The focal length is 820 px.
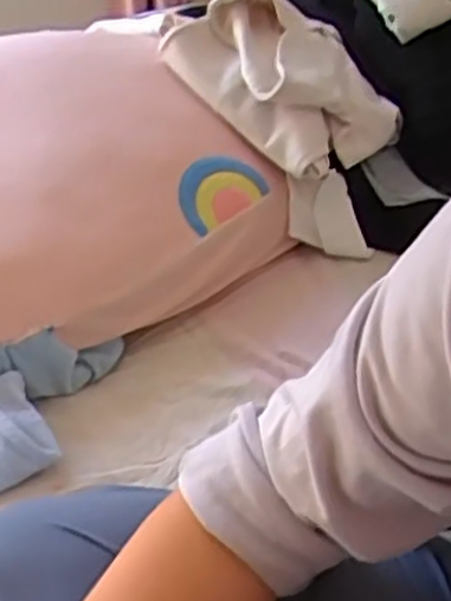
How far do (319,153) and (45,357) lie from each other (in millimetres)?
353

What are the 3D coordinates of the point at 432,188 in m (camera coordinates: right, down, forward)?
(0.228, -0.121, 0.917)

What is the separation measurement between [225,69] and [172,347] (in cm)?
31.4

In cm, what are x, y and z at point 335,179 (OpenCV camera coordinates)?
(11.9, -12.8, 90.2)

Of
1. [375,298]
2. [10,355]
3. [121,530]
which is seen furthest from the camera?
[10,355]

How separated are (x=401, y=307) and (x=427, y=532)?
14.9 centimetres

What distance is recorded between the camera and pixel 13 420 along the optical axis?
67.6 cm

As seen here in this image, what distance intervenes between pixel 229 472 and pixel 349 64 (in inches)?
25.48

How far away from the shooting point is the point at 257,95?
86.7 centimetres

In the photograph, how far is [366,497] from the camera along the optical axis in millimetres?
374

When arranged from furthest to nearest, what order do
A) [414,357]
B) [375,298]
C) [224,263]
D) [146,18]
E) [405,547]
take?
[146,18] → [224,263] → [405,547] → [375,298] → [414,357]

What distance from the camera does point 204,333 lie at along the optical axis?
811 mm

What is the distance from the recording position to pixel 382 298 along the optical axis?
1.140 ft

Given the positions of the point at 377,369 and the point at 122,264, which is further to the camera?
the point at 122,264

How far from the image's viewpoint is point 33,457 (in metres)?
0.671

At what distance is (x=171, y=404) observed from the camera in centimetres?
74.0

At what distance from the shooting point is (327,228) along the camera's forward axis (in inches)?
35.55

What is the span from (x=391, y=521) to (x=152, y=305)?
1.374 ft

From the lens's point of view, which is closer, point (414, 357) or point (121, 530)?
point (414, 357)

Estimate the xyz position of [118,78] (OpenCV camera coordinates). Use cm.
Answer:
(-11.1, -22.9, 90.4)

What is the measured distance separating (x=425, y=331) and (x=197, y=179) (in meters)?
0.546

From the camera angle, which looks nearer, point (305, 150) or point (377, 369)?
point (377, 369)

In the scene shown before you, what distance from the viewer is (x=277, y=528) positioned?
0.408 meters
